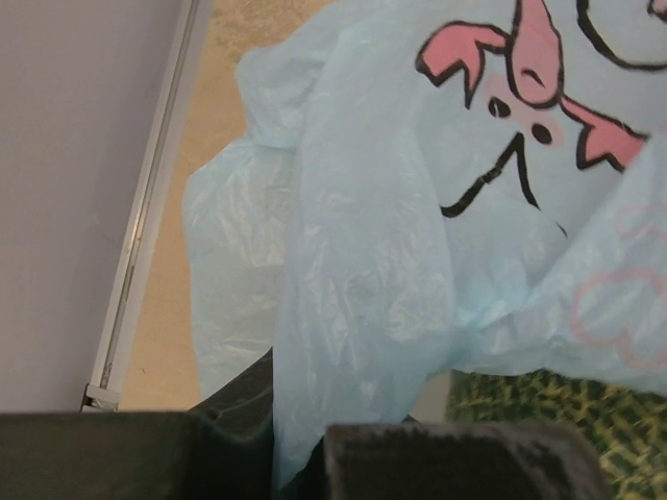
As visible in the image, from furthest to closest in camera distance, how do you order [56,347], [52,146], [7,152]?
[56,347] > [52,146] > [7,152]

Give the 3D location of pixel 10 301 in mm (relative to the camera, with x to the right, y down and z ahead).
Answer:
(-251, 40, 347)

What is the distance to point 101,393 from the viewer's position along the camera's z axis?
40.0 centimetres

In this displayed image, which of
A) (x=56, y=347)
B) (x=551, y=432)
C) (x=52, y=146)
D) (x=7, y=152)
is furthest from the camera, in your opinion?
(x=56, y=347)

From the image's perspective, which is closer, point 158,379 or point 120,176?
point 158,379

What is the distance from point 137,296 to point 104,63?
0.678ft

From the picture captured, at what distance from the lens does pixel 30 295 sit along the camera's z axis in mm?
362

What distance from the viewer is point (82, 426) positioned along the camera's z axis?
1.29 inches

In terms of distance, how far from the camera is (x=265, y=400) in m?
0.081

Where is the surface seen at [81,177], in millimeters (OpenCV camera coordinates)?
(-219, -63, 390)

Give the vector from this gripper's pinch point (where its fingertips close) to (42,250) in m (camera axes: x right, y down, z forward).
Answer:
(-0.232, -0.025, 0.217)

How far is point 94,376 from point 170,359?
96 millimetres

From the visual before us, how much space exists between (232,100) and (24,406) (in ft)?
1.027

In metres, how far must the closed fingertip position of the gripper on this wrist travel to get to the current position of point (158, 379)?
0.270

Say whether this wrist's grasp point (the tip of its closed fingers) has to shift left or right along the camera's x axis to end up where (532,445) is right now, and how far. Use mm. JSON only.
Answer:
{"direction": "right", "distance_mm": 21}

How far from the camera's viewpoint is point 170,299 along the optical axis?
1.229ft

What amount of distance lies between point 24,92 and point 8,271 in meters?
0.134

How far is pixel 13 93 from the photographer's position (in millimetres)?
322

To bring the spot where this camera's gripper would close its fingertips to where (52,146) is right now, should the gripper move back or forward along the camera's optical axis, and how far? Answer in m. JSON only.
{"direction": "forward", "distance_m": 0.210}

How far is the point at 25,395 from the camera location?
37.3 cm

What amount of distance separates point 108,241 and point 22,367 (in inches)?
4.94

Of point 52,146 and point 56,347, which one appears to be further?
point 56,347

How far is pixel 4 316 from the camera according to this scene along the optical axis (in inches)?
13.55

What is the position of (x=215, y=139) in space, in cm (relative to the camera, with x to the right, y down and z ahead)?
(-10.1, -9.5, 38.5)

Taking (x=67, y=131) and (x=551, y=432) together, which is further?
(x=67, y=131)

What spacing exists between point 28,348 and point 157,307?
4.33 inches

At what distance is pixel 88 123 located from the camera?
15.17 inches
